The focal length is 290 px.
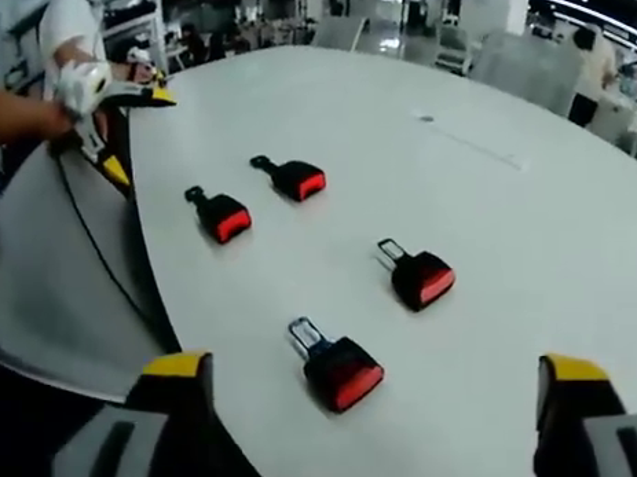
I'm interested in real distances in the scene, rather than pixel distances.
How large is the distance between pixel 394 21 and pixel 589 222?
5159 mm

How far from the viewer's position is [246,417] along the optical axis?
20.1cm

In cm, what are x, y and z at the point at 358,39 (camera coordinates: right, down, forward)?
(18.7, -113.6, 137.0)

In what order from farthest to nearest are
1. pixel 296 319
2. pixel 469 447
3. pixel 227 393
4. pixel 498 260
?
pixel 498 260 → pixel 296 319 → pixel 227 393 → pixel 469 447

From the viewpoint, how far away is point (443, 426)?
0.18 meters

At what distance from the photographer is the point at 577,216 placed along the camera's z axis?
34.0cm

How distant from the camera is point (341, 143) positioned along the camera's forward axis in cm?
51.2

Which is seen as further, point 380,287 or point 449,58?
point 449,58

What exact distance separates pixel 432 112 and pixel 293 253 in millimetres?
554

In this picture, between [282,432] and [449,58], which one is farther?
[449,58]

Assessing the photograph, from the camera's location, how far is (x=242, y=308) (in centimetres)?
27.7

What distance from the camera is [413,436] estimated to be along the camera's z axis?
0.18 m

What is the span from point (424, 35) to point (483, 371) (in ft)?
17.34

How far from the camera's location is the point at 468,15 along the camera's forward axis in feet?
10.33

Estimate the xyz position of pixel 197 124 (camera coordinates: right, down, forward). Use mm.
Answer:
(-316, -283, 657)

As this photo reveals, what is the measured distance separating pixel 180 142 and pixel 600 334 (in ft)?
2.66

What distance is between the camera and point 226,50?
4.11m

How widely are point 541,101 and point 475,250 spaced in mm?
933

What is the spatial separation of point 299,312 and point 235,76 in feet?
3.73

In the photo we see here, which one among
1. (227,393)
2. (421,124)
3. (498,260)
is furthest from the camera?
(421,124)

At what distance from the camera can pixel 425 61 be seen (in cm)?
361.1

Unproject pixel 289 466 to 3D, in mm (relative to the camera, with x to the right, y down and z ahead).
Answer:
(-29, 171, 170)

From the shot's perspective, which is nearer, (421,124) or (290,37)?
(421,124)
